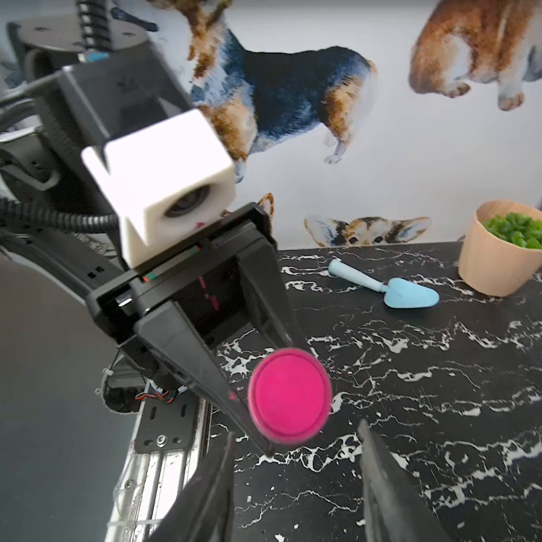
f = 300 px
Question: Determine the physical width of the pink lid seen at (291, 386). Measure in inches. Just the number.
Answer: 1.2

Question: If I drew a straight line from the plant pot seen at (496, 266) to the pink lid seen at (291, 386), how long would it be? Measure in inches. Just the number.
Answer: 20.4

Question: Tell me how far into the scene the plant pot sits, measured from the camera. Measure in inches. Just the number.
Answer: 19.8

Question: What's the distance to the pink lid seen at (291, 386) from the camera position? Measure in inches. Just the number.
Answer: 4.4

